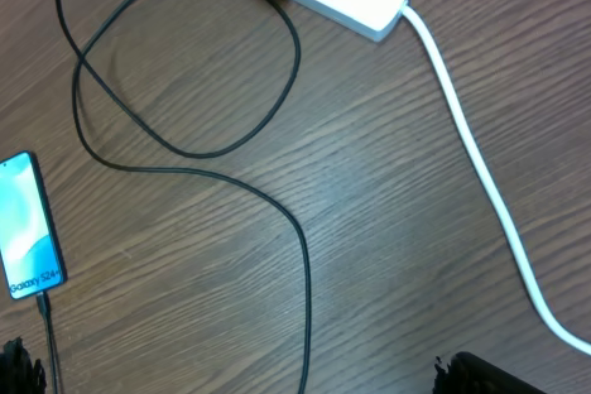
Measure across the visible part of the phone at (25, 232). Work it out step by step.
Real span ≈ 15.5 cm
Endpoints: (7, 159), (39, 290)
Span in the image = √((39 − 7)² + (290 − 159)²) = 135 px
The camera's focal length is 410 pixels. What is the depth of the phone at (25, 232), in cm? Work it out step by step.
Depth = focal length × real span / span in the image = 410 × 15.5 / 135 = 47.1 cm
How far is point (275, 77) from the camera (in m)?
0.395
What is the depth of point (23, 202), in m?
0.459
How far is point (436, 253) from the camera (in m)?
0.351
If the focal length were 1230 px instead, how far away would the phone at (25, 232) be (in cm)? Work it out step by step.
Depth = focal length × real span / span in the image = 1230 × 15.5 / 135 = 141.2 cm
